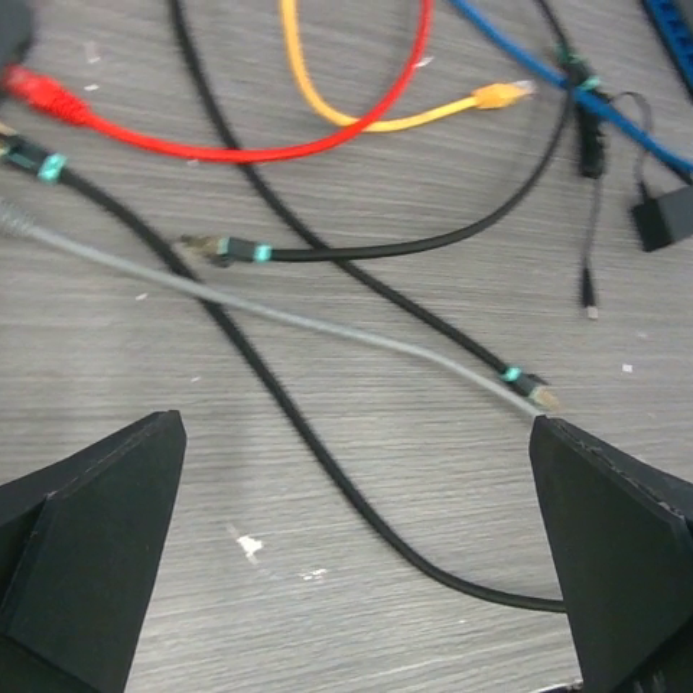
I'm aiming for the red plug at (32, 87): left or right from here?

Hmm, left.

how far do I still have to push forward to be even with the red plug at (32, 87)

About 0.17 m.

